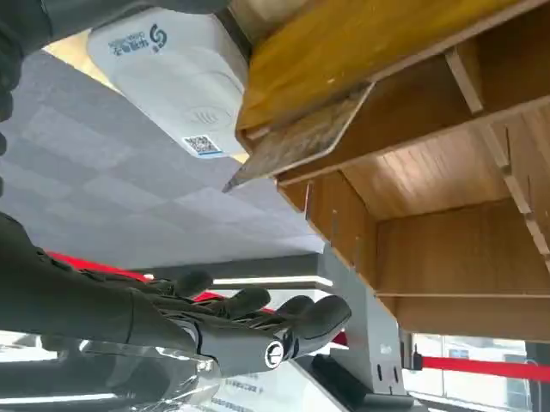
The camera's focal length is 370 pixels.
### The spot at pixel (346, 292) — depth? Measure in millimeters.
1337 millimeters

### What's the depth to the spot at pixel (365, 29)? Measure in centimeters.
14.6 centimeters

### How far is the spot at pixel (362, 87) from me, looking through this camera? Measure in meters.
0.139 meters

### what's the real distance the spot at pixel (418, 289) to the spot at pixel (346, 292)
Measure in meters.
1.152 meters

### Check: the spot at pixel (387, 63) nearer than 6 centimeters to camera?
no

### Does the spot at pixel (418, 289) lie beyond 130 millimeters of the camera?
yes

